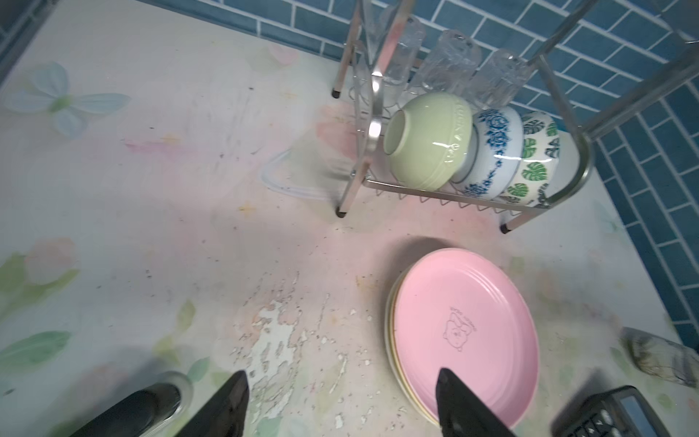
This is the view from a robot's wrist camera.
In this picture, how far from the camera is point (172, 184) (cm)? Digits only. 30.8
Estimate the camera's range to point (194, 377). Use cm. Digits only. 24.4
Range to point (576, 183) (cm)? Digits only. 34.0
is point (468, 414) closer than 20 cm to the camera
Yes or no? yes
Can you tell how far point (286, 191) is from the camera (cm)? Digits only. 34.9
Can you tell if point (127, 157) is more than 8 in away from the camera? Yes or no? yes
